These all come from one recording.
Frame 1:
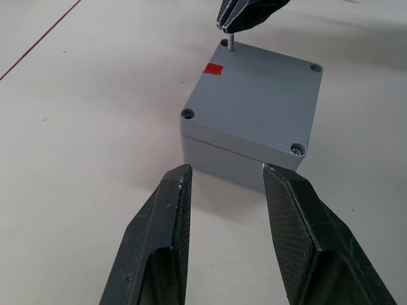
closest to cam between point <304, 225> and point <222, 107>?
point <304, 225>
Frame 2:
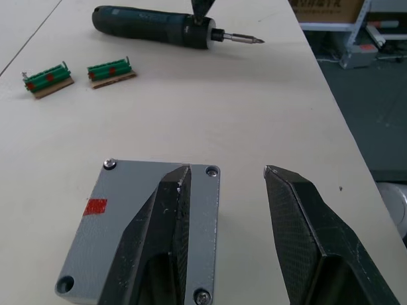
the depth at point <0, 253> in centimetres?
18.3 cm
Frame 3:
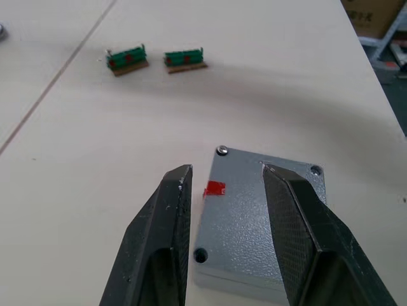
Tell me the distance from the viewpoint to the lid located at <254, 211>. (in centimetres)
14.9 cm
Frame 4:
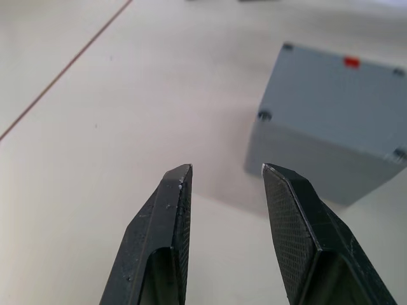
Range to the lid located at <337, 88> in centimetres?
15.3 cm
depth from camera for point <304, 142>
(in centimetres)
13.5 cm
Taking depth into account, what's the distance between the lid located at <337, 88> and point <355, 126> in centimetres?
3.0 cm
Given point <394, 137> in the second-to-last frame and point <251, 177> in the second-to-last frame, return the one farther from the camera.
point <394, 137> in the second-to-last frame
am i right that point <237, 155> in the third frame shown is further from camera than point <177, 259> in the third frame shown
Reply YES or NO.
YES
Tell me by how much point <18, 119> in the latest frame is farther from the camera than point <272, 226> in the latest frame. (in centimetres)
13.4 cm
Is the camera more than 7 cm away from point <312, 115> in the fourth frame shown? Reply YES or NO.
YES
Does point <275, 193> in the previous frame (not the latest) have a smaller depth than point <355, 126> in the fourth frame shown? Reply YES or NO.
YES
